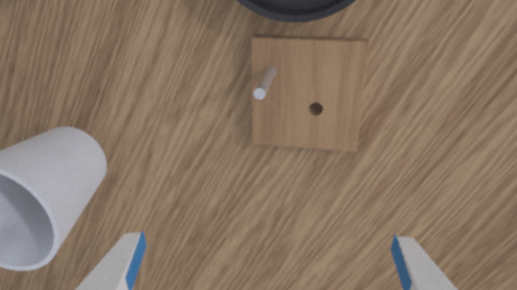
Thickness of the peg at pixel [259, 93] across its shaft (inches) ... 0.2
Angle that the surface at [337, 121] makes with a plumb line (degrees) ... 90
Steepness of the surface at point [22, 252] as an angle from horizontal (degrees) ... 82
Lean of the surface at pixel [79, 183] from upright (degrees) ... 8
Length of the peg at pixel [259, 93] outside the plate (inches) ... 1.7
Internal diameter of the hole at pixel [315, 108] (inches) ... 0.3
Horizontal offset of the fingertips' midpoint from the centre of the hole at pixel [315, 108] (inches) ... 0.4
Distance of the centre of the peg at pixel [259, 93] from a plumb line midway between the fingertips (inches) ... 1.0
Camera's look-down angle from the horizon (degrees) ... 63
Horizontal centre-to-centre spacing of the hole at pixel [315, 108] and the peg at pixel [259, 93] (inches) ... 1.4
